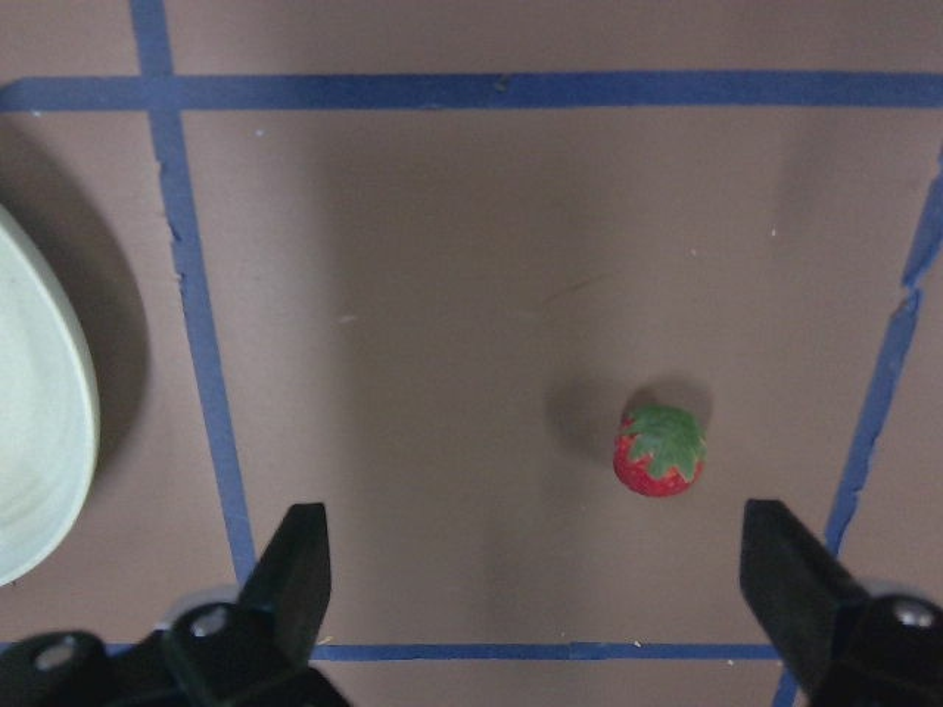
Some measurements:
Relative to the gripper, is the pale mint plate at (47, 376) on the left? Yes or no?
Yes
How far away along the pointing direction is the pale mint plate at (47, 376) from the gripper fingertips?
Close to 7.1 centimeters.
